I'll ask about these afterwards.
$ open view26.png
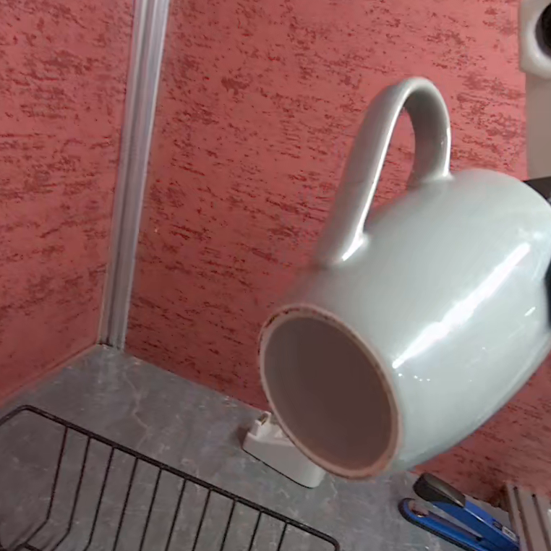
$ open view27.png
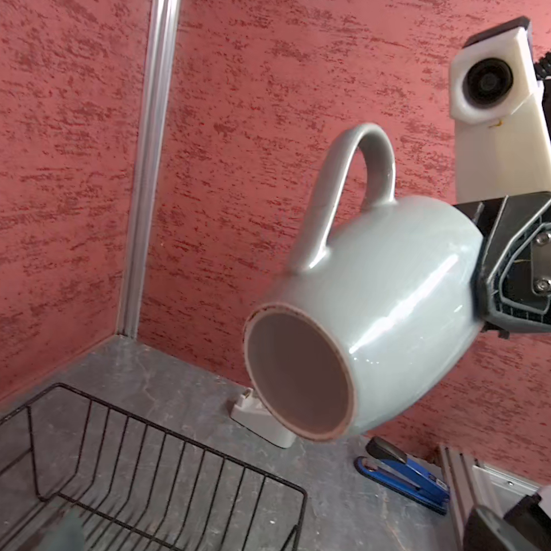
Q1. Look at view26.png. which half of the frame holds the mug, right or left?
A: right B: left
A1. A

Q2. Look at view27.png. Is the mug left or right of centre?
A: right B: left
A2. A

